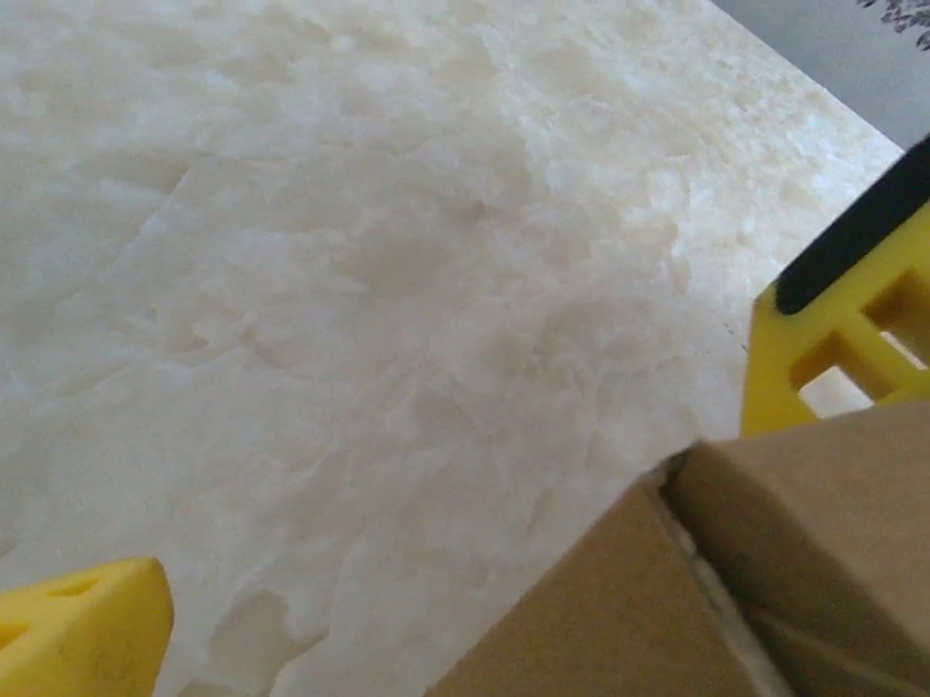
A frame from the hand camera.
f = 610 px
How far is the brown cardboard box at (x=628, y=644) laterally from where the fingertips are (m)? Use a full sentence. Centering the tool tip on the brown cardboard box at (x=628, y=644) calls for a sideways translation of 0.016 metres to the right.
